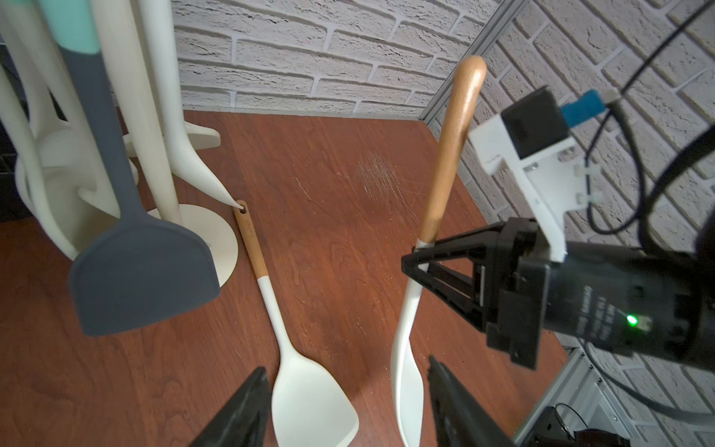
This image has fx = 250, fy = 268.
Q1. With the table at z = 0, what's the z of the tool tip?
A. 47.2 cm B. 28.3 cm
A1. B

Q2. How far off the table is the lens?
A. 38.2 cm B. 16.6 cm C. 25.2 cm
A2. A

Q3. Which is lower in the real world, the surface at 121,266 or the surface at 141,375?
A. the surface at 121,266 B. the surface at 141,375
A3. B

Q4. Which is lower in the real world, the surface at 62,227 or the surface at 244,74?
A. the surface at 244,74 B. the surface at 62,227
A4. A

